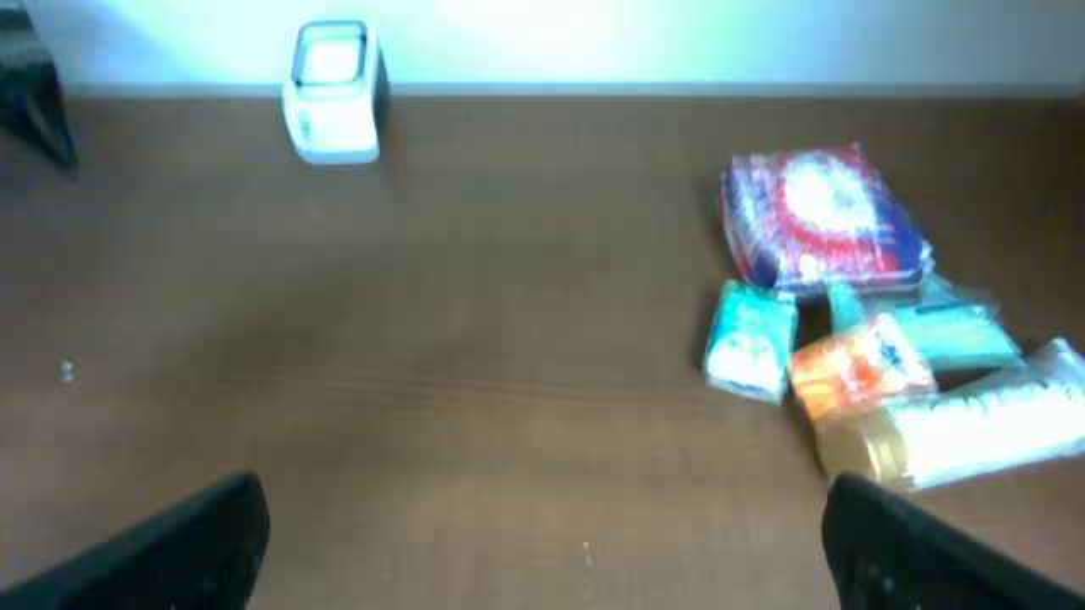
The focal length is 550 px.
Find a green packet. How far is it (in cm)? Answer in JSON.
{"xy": [755, 324], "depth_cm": 39.5}
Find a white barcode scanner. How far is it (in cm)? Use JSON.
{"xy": [336, 85], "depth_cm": 54.9}
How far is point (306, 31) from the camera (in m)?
0.578
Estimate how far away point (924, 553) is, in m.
0.069
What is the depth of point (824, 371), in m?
0.367
